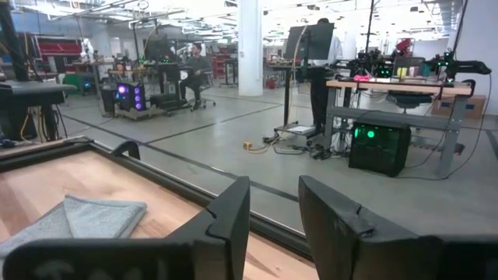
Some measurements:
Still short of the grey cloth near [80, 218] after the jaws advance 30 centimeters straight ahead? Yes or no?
no
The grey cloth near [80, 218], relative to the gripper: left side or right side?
Easy: left.
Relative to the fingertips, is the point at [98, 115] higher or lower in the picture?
In the picture, the point at [98, 115] appears higher than the fingertips.
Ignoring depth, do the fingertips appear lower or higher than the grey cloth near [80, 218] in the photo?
The fingertips are higher in the photo.
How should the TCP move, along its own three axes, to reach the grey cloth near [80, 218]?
Move 27.0 centimeters left, 18.9 centimeters down and 22.1 centimeters forward.
